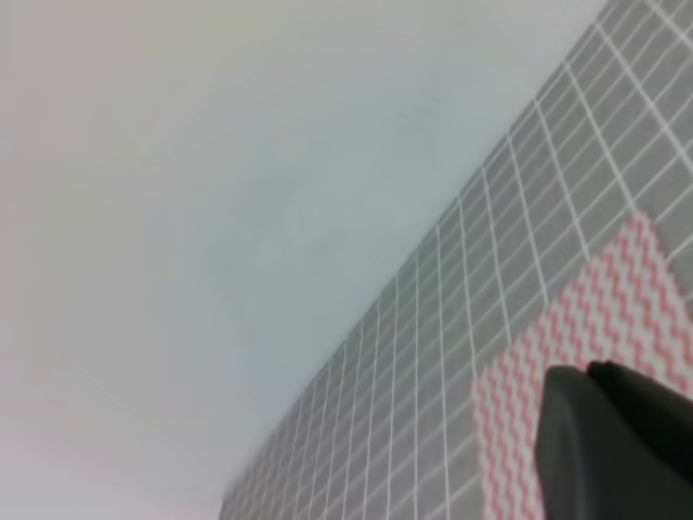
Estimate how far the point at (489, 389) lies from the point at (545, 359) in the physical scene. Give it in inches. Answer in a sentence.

That's roughly 2.3 in.

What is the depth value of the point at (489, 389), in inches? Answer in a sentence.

It's roughly 18.8 in from the lens.

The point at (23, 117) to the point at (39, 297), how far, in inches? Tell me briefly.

9.0 in or so.

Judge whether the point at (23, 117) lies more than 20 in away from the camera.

yep

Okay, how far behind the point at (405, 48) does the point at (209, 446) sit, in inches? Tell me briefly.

12.6 in more distance.

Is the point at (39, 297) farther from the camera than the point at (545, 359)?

yep

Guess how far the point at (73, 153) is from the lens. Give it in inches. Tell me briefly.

Roughly 27.0 in.

